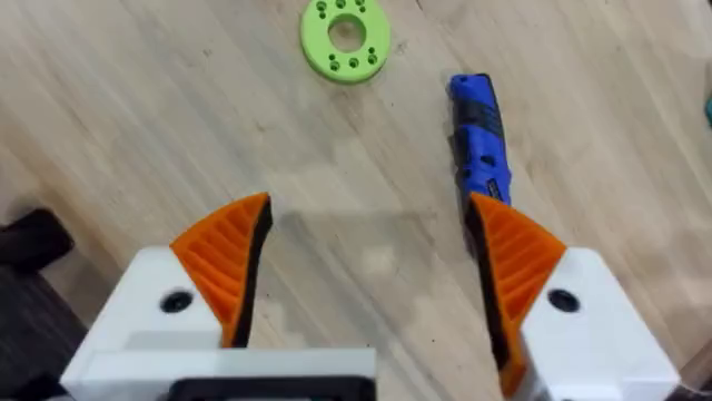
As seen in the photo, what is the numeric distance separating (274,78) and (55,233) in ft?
0.782

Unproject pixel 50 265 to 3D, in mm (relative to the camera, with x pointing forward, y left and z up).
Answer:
(367, 280, -64)

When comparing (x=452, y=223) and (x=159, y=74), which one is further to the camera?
(x=452, y=223)

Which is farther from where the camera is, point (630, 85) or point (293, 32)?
point (630, 85)

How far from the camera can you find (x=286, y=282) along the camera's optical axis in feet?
1.321

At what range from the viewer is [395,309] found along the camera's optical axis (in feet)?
1.386

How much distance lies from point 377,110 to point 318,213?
12.0cm

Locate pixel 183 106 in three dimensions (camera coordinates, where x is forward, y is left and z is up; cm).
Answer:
(38.2, 16.7, 8.3)

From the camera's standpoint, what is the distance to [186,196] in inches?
15.15

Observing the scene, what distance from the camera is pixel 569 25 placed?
44.8 cm

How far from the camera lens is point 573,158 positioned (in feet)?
1.487

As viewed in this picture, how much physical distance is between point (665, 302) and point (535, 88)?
0.975ft

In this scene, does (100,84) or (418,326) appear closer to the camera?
(100,84)

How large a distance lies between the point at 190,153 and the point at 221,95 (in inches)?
2.46

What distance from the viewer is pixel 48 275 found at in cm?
36.7

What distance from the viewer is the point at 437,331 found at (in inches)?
16.96

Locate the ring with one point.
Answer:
(346,40)

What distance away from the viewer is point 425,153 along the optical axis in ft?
1.392

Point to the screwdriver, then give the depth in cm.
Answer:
(480, 140), 39.6 cm
